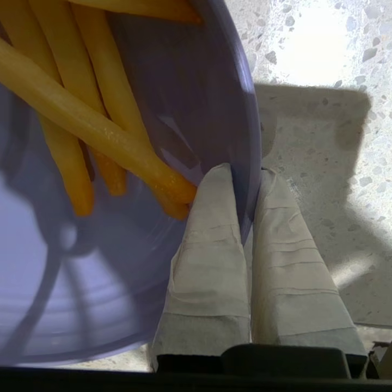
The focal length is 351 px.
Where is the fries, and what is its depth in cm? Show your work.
Position in the image: (76, 119)
Edge pixels: (51, 120), (71, 93)
Size in pixels = √((71 − 51)² + (120 − 93)²) = 34 px
Actual size ≈ 1.2 cm
Distance = focal length × actual size / size in pixels = 351 × 1.2 / 34 = 12.4 cm
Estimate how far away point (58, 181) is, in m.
0.15
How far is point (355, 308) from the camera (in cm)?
17.5
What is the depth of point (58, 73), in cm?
12.4
